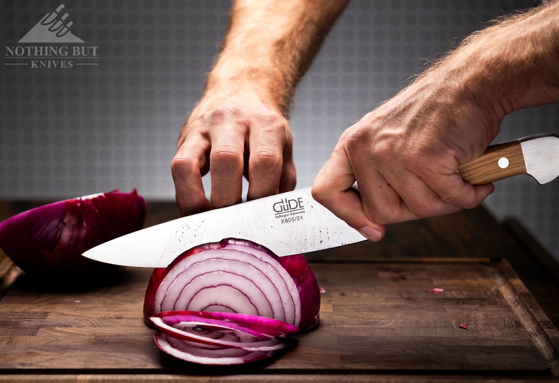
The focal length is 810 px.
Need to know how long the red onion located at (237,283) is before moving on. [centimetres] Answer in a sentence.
The longest measurement of the red onion located at (237,283) is around 10.5 cm.
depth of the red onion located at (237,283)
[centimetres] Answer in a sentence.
Judging by eye, the red onion located at (237,283) is 50.6 cm from the camera.
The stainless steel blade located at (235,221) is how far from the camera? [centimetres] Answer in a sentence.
The distance from the camera to the stainless steel blade located at (235,221) is 52.5 cm.
